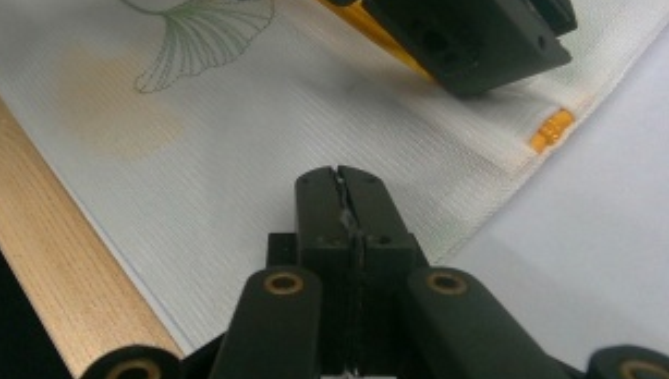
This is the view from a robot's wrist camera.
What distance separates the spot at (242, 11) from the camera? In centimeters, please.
Roughly 14.3 centimeters from the viewpoint.
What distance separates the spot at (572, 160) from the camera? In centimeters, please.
Roughly 11.3 centimeters from the viewpoint.
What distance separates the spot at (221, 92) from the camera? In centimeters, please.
Roughly 13.4 centimeters from the viewpoint.
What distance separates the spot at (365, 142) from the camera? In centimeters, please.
Roughly 12.1 centimeters from the viewpoint.
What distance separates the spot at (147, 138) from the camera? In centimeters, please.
Roughly 13.3 centimeters from the viewpoint.
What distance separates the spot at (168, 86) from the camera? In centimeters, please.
Roughly 13.8 centimeters from the viewpoint.
